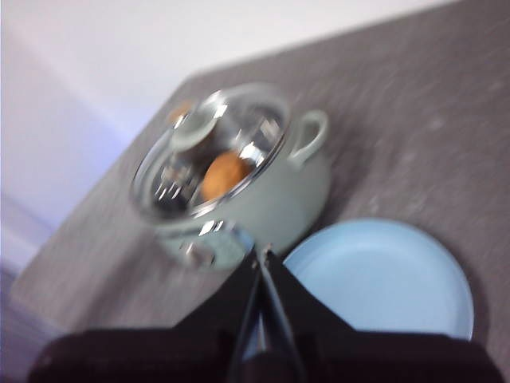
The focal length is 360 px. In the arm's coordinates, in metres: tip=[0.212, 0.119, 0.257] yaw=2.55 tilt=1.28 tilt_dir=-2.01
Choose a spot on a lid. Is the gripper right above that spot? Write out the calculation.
Lid: pixel (215, 147)
Where the gripper would land: below the picture
Offset right in the picture ≈ -0.145 m
Offset up in the picture ≈ 0.368 m
Picture right, in the arm's axes = (cos(yaw), sin(yaw)) = (cos(2.55), sin(2.55)) = (-0.830, 0.558)
Picture up, in the arm's axes = (-sin(yaw), cos(yaw)) = (-0.558, -0.830)
Move = offset right · picture right + offset up · picture up = -0.145 · (-0.830, 0.558) + 0.368 · (-0.558, -0.830) = (-0.085, -0.386) m
New position = tip + move = (0.212, 0.119) + (-0.085, -0.386) = (0.127, -0.267) m
Length of the move = √((-0.085)² + (-0.386)²) = 0.395 m
Lined up (within 0.02 m)? 0.395 ≥ 0.02, so no
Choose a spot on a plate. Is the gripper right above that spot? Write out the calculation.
Plate: pixel (379, 273)
Where the gripper would land: below the picture
Offset right in the picture ≈ 0.025 m
Offset up in the picture ≈ 0.144 m
Picture right, in the arm's axes = (cos(yaw), sin(yaw)) = (cos(2.55), sin(2.55)) = (-0.830, 0.558)
Picture up, in the arm's axes = (-sin(yaw), cos(yaw)) = (-0.558, -0.830)
Move = offset right · picture right + offset up · picture up = 0.025 · (-0.830, 0.558) + 0.144 · (-0.558, -0.830) = (-0.101, -0.106) m
New position = tip + move = (0.212, 0.119) + (-0.101, -0.106) = (0.111, 0.013) m
Length of the move = √((-0.101)² + (-0.106)²) = 0.146 m
Lined up (within 0.02 m)? 0.146 ≥ 0.02, so no
